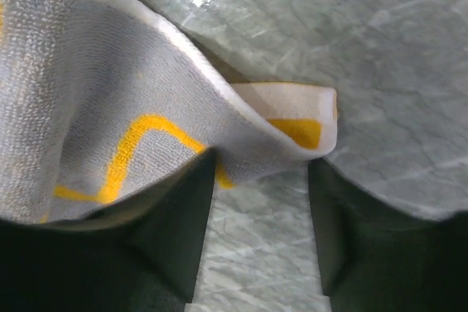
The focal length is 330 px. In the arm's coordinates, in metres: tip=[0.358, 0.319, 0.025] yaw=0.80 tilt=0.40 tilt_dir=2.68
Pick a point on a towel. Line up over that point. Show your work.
Towel: at (111, 98)
Going straight down, the gripper lands at: (259, 156)
Offset right in the picture ≈ -0.060 m
Offset up in the picture ≈ 0.030 m
Picture right, in the arm's axes = (cos(yaw), sin(yaw)) = (cos(0.80), sin(0.80)) = (0.697, 0.717)
Picture up, in the arm's axes = (-sin(yaw), cos(yaw)) = (-0.717, 0.697)
Move = offset right · picture right + offset up · picture up = -0.060 · (0.697, 0.717) + 0.030 · (-0.717, 0.697) = (-0.063, -0.022) m
Goal = tip + move = (0.358, 0.319) + (-0.063, -0.022) = (0.295, 0.297) m
Length of the move = √((-0.063)² + (-0.022)²) = 0.067 m
Lined up to begin with (within 0.02 m)? 0.067 ≥ 0.02, so no
